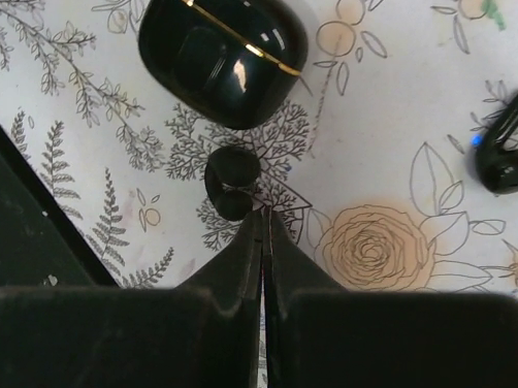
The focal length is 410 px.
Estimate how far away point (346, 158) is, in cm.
14.3
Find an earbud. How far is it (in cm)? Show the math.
Location: (233, 167)
Edges: (222, 216), (237, 147)
Size in pixels = sqrt((237 - 222)^2 + (216 - 147)^2) = 71 px
Real size ≈ 2.7 cm
Depth = focal length * real size / size in pixels = 410 * 2.7 / 71 = 15.6 cm
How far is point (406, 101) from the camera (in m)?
0.133
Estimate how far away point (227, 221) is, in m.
0.162
